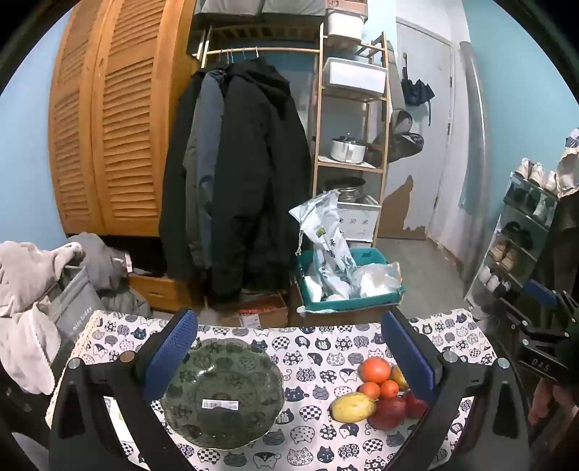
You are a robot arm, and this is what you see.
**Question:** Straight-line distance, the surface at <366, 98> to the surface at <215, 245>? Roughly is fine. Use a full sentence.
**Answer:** The distance of the surface at <366, 98> from the surface at <215, 245> is about 861 millimeters.

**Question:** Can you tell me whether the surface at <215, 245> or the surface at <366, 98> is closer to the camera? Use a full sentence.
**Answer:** Of the surface at <215, 245> and the surface at <366, 98>, the one in front from the camera's view is the surface at <215, 245>.

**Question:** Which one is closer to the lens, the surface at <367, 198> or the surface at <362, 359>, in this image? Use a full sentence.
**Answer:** Weighing the surface at <367, 198> against the surface at <362, 359> for camera distance, the nearer is the surface at <362, 359>.

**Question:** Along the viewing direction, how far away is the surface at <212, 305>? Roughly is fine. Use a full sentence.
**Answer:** The surface at <212, 305> is at a depth of 977 millimeters.

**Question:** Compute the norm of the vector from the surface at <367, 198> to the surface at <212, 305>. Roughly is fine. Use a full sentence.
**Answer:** Going straight from the surface at <367, 198> to the surface at <212, 305> covers 865 millimeters.

